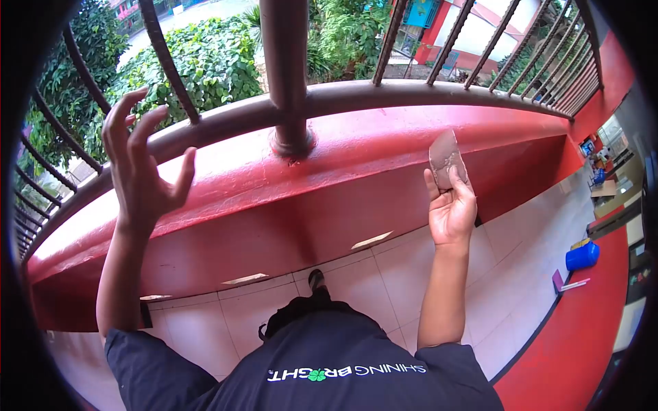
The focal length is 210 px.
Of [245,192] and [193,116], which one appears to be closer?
[193,116]

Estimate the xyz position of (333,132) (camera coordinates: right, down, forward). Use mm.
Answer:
(-5, -115, 327)

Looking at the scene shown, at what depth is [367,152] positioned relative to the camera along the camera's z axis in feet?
1.045

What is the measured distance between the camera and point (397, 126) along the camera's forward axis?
34.7cm

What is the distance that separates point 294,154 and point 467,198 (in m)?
0.255

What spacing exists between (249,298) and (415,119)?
4.747 feet

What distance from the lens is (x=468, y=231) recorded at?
0.859ft

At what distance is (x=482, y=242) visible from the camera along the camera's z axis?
5.375ft

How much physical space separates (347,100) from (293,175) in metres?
0.126

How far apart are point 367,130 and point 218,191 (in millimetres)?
254

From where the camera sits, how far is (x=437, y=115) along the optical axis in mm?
385

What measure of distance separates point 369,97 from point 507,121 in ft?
1.726

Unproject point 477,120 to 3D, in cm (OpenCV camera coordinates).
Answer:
(34.8, -20.6, 40.6)

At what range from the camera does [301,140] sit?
28.3 centimetres

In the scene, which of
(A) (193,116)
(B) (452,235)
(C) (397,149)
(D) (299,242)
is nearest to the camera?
(A) (193,116)

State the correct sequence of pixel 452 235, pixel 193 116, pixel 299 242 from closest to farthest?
pixel 193 116 → pixel 452 235 → pixel 299 242

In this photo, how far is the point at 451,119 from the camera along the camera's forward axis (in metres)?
0.388

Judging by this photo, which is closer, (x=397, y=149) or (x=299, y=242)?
(x=397, y=149)

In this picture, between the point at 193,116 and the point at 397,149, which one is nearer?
the point at 193,116

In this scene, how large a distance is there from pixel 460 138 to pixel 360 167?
24.5cm

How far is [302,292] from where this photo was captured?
52.55 inches

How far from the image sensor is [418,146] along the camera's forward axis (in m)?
0.337

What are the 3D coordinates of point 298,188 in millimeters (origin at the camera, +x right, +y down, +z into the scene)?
(-51, -21, 282)
